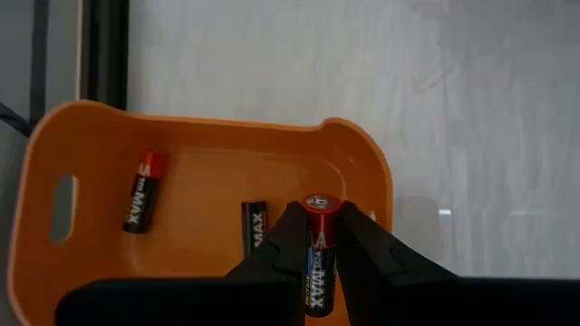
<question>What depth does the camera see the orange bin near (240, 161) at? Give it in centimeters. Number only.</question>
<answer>16.6</answer>
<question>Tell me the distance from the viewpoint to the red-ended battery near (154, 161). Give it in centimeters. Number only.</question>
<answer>16.5</answer>
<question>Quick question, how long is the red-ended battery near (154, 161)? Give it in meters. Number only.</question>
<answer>0.048</answer>
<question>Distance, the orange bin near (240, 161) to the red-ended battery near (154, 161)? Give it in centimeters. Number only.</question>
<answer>4.9</answer>
